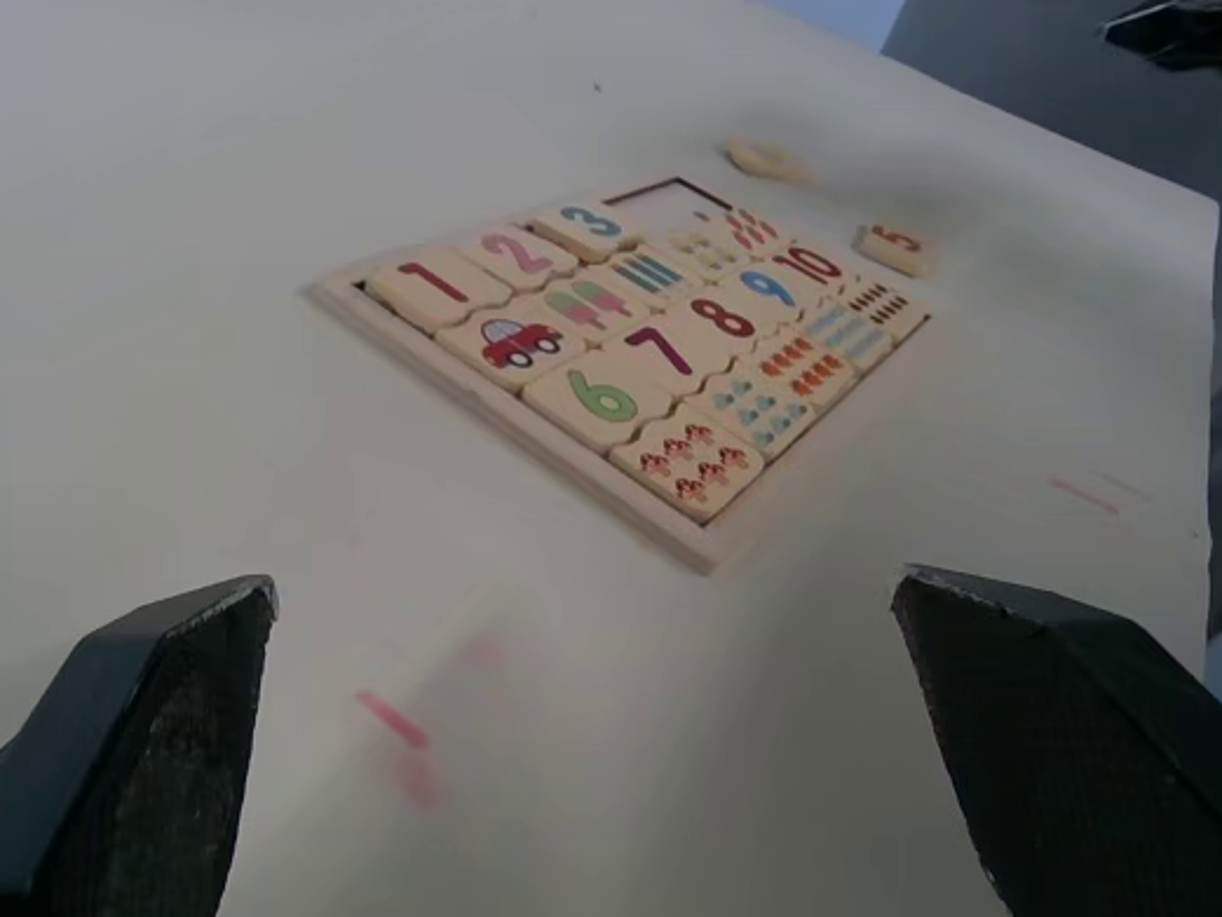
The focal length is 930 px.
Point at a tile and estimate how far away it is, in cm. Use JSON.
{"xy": [683, 458], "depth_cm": 22.2}
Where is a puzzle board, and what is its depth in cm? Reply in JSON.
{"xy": [653, 331], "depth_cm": 26.3}
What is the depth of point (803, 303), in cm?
30.7
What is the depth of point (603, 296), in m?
0.27
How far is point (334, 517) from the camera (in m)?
0.18
